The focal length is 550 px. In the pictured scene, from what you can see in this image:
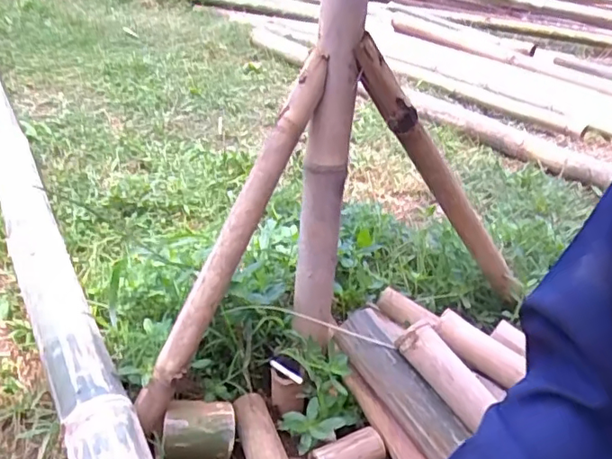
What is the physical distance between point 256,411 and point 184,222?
456 mm

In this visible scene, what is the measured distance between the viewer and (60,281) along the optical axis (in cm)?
81.4

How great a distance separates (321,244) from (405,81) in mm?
1387

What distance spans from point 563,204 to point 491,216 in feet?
0.599

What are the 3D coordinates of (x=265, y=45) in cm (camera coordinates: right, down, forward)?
(-15.5, -71.1, 213.8)

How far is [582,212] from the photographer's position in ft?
4.345

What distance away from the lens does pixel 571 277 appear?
318 mm

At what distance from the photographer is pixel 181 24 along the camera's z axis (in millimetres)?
2261

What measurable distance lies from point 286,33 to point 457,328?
180.7cm

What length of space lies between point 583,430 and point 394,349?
0.455m

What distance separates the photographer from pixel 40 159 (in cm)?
119.4

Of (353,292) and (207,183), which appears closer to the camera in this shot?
(353,292)

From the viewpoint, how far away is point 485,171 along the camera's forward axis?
1.458 m

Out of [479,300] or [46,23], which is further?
[46,23]

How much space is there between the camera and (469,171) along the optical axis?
1.480 metres

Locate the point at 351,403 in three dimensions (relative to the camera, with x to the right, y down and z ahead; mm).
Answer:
(68, 259, 825)

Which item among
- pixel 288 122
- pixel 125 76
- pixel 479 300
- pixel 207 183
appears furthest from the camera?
pixel 125 76

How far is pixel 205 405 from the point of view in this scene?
733 mm

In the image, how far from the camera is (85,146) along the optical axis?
4.320ft

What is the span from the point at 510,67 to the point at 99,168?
1.593m

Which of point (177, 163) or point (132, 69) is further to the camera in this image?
point (132, 69)

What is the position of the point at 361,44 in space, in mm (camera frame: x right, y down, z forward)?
(63, -212, 635)

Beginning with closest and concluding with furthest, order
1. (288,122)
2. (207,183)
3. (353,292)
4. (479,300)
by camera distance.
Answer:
(288,122) → (353,292) → (479,300) → (207,183)
